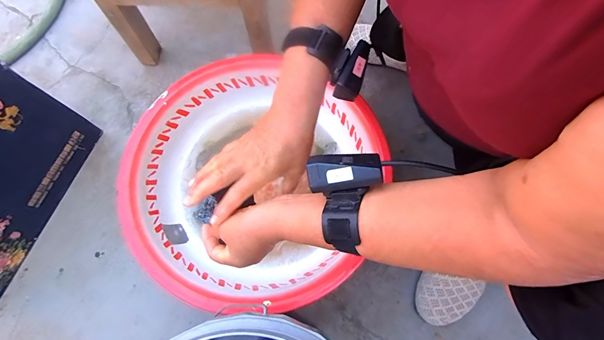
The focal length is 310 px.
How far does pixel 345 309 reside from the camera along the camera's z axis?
50.7cm

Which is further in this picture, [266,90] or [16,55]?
[16,55]

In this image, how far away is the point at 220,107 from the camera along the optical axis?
1.874 feet

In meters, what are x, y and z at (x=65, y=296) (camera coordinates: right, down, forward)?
(-0.401, 0.214, 0.517)

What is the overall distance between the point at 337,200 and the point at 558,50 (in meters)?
0.199

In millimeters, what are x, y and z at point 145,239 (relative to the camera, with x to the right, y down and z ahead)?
(-226, 100, 441)

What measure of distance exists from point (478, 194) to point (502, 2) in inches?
5.34

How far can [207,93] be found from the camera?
53.4 centimetres

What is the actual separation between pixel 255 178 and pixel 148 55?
1.482ft

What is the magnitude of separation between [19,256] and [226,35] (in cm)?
56.1

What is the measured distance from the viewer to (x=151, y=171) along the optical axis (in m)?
0.495

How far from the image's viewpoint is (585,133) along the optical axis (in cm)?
15.4

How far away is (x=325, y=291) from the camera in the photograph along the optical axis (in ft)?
1.330

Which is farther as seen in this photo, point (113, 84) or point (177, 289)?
point (113, 84)

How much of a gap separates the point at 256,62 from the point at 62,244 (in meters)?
0.470

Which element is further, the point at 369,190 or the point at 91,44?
the point at 91,44

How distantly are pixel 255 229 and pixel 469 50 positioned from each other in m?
0.255

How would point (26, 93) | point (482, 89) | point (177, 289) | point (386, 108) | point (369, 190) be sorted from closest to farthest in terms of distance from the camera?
point (482, 89) < point (369, 190) < point (177, 289) < point (26, 93) < point (386, 108)

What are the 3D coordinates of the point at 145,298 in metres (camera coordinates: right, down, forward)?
(-0.262, 0.215, 0.512)

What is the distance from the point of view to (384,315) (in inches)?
19.74

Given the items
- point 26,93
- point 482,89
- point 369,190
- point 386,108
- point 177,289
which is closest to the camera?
point 482,89

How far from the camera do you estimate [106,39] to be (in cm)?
67.6

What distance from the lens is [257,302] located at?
0.405 metres
